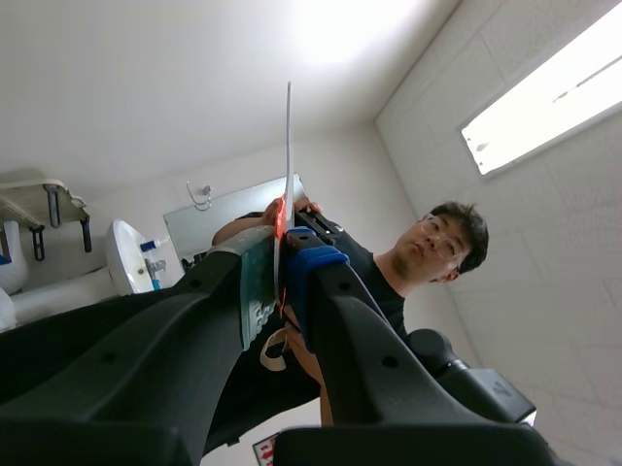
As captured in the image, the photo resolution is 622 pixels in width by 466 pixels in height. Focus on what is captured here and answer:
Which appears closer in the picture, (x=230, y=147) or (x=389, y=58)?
(x=389, y=58)

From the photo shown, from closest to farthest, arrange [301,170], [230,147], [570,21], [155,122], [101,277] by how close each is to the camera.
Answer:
[570,21], [155,122], [101,277], [230,147], [301,170]

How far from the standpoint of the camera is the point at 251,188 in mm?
2624

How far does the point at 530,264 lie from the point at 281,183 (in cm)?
161.5

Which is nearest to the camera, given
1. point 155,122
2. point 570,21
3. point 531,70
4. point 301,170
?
point 570,21

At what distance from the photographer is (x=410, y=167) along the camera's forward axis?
2512mm

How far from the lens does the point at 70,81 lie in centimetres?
129.9

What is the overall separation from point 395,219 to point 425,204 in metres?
0.289

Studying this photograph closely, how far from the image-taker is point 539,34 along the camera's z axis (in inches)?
53.83

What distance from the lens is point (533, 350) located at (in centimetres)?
201.0

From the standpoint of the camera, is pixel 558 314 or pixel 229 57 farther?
pixel 558 314

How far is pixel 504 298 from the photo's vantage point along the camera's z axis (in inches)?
81.94

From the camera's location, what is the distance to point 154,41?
1.270 m

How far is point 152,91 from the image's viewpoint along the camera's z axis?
5.011ft

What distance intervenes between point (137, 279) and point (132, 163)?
629 millimetres

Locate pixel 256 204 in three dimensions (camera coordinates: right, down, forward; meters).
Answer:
(-0.423, -0.183, 2.651)

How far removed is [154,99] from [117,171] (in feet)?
2.197

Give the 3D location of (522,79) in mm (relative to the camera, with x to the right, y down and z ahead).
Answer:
(817, -604, 1497)

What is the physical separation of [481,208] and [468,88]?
615mm

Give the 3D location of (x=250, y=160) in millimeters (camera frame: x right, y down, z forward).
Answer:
(-451, -473, 2573)

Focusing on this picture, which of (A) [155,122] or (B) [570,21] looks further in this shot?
(A) [155,122]

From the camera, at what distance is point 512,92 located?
1561 mm

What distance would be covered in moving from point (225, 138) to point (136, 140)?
0.506 metres
